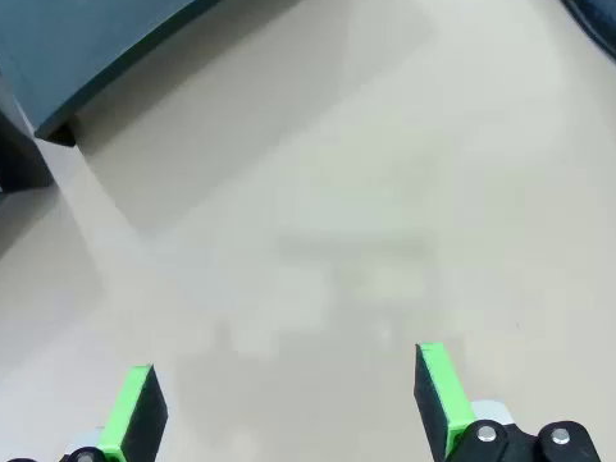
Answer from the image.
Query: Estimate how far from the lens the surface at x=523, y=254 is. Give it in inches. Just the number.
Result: 9.2
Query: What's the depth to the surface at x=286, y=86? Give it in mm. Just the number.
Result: 258
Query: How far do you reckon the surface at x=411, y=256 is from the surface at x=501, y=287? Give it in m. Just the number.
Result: 0.053
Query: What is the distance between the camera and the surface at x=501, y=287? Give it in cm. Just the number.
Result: 23.4
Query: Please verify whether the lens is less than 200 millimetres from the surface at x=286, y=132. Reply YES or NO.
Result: NO
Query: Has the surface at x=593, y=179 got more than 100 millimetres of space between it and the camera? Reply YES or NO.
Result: YES
